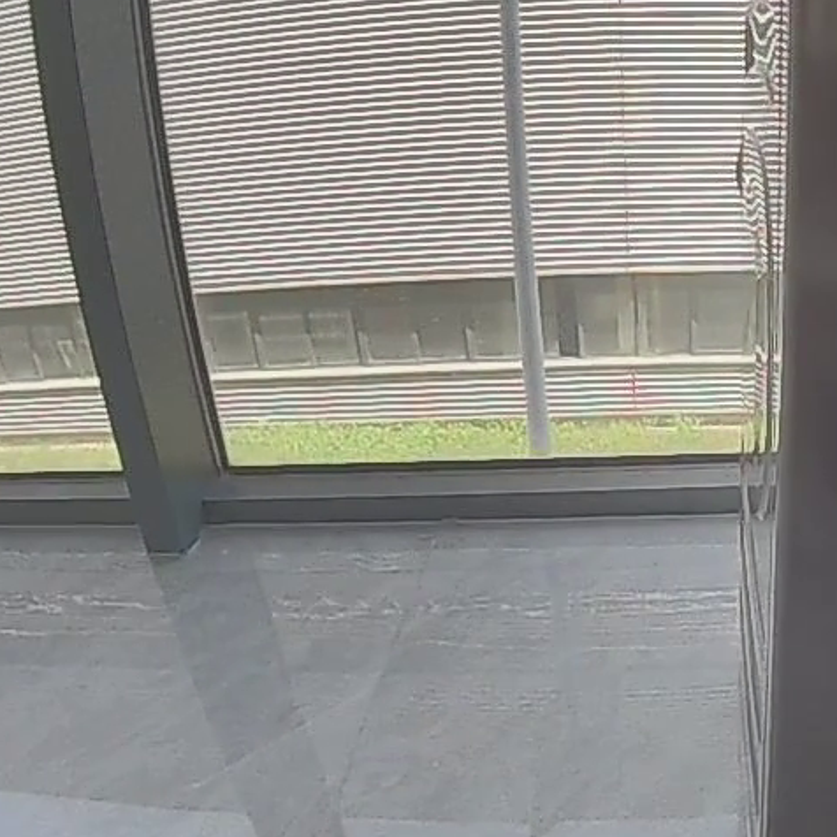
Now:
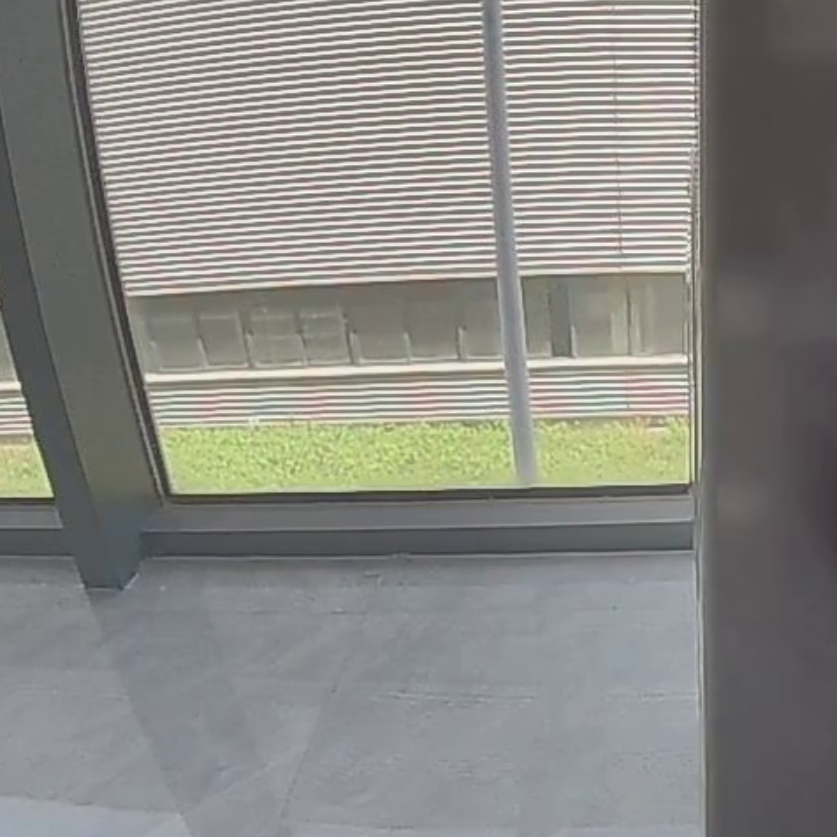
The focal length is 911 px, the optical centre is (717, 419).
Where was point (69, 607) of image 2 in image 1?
[128, 574]
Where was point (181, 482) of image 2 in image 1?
[237, 456]
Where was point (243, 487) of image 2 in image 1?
[293, 461]
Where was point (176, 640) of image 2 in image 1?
[240, 600]
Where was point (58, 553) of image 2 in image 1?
[121, 520]
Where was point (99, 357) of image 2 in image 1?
[167, 338]
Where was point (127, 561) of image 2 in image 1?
[189, 527]
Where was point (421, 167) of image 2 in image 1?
[450, 168]
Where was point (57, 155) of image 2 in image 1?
[128, 144]
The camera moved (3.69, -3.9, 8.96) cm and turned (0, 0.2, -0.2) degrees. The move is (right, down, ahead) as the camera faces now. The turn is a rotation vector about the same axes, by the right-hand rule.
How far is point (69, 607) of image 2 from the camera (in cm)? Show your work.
Match in image 1: (128, 574)
Lens distortion: too large to triangulate
Depth ≈ 104.8 cm
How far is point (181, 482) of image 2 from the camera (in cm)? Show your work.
Match in image 1: (237, 456)
Lens distortion: too large to triangulate
Depth ≈ 121.5 cm
